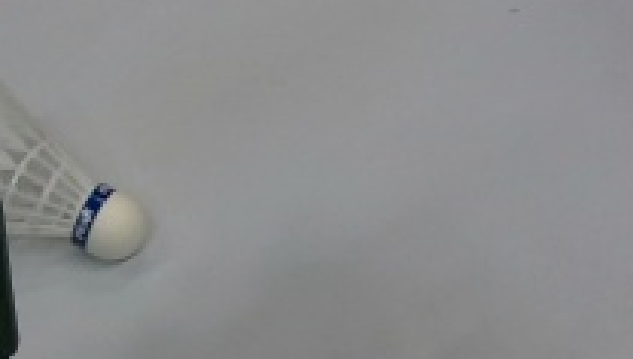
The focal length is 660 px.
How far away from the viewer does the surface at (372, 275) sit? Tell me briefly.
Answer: Roughly 25.3 centimeters.
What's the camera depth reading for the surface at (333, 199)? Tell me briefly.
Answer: Estimated at 27.2 centimeters.
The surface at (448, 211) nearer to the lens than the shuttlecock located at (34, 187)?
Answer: no
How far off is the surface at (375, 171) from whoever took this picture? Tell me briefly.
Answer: Estimated at 28.2 centimeters.
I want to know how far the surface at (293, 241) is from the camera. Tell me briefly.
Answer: It's about 25.9 centimeters away.
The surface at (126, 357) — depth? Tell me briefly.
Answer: Depth: 22.6 centimeters.
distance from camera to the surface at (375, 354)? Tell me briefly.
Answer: The depth is 23.4 centimeters.
